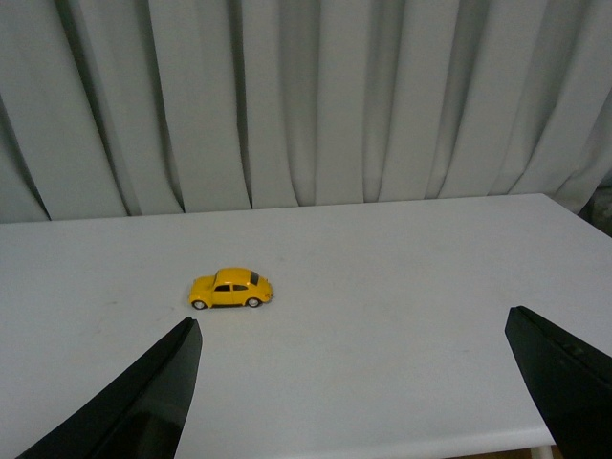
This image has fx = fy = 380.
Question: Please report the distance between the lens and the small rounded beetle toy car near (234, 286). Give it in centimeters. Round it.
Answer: 47

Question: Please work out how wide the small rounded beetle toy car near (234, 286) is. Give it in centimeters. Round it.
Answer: 5

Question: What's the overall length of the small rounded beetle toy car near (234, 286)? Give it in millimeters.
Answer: 100

